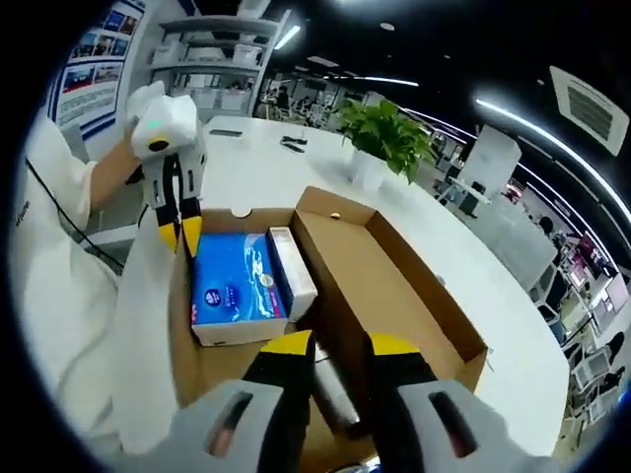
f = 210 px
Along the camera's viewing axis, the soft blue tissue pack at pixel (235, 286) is 7.6 inches out.
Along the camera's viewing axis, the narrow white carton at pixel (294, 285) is 8.5 inches out.
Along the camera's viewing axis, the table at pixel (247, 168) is 22.0 inches out.
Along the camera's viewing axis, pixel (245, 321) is 6.8 inches out.
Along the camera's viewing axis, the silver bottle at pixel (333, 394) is 6.4 inches out.
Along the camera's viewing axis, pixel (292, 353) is 3.1 inches out.
